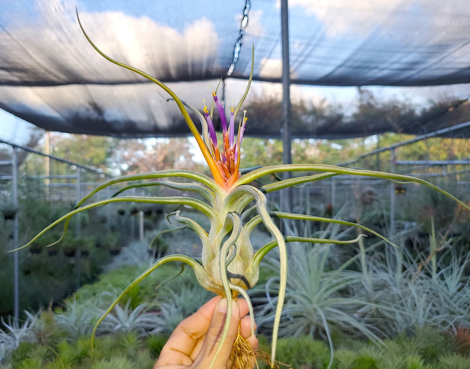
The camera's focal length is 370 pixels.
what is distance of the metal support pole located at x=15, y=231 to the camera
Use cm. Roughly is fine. About 360 centimeters.
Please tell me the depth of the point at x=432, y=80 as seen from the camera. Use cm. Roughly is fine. Its depth is about 463 centimeters.
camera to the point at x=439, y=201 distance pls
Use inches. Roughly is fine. Around 182 inches.
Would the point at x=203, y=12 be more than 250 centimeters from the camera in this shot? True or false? true
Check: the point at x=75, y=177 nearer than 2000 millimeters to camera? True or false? false
